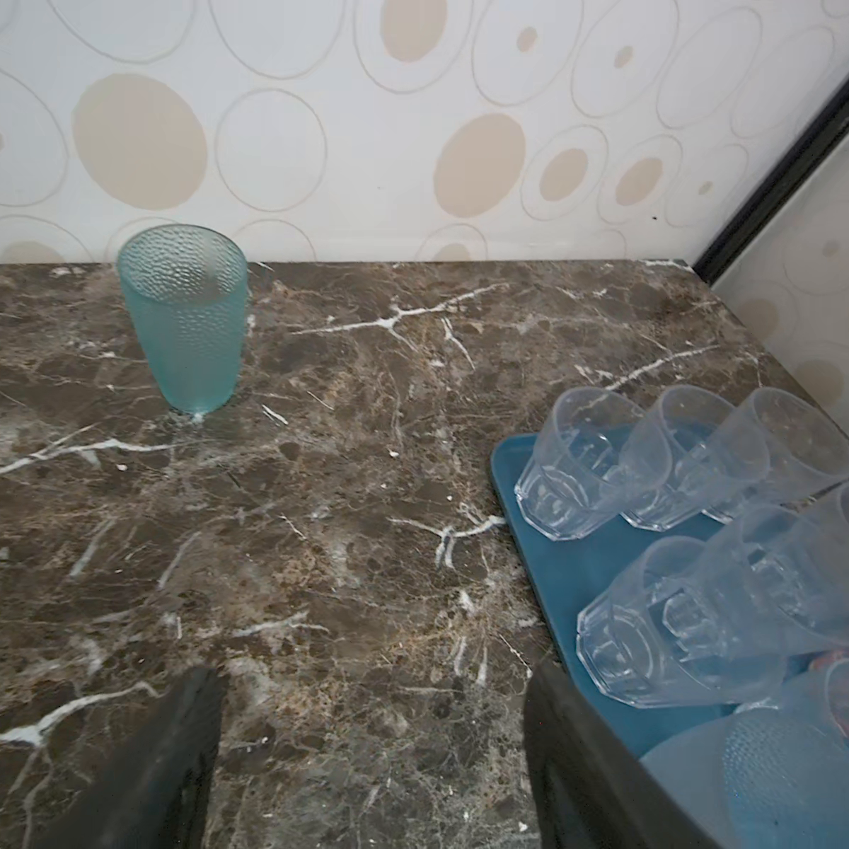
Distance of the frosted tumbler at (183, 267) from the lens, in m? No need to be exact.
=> ~0.34 m.
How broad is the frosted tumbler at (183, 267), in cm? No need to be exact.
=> ~7 cm.
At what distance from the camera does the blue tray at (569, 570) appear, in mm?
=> ~365 mm.
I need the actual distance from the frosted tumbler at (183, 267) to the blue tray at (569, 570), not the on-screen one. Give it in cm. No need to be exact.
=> ~36 cm.
